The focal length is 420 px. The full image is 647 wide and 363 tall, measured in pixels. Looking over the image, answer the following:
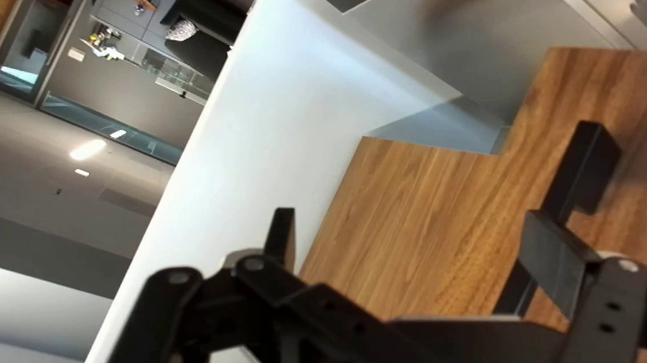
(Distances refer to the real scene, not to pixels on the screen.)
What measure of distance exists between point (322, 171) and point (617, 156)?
57.4 cm

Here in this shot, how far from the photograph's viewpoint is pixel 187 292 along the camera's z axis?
10.2cm

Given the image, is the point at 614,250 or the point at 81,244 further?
the point at 81,244

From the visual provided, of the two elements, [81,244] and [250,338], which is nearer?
[250,338]

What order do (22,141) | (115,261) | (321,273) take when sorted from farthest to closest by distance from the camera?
(22,141), (115,261), (321,273)

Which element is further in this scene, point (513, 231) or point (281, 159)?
point (281, 159)

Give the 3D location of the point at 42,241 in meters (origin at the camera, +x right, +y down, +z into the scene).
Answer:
(-1.747, 0.372, 2.639)

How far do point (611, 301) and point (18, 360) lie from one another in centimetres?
285.5

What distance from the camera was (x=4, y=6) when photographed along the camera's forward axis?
553.7 centimetres

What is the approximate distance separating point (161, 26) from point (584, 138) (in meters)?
5.681

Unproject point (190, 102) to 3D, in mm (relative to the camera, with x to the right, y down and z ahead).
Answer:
(-1860, -1107, 5899)

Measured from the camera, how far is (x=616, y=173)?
0.386 m

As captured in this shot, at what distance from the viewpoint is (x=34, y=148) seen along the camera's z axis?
13.960 feet

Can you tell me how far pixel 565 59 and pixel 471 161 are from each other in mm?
162

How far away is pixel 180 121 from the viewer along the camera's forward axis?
5890mm

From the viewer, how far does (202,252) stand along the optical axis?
0.858m

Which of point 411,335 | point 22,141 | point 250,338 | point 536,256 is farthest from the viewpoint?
point 22,141

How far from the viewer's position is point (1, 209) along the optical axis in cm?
291.1

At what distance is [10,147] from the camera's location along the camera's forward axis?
4.001 m

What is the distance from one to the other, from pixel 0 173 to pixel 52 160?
735 millimetres

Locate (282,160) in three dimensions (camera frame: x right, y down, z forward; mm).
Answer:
(-84, -43, 867)

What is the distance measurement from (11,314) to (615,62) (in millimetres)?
2819

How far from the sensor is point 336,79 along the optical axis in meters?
0.871
